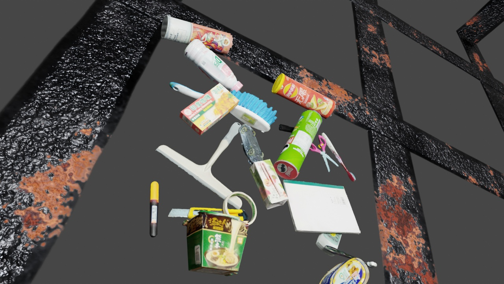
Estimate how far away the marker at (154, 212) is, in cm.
77.1
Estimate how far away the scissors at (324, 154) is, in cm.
113.7
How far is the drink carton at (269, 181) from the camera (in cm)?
93.4
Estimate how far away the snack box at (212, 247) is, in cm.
74.0
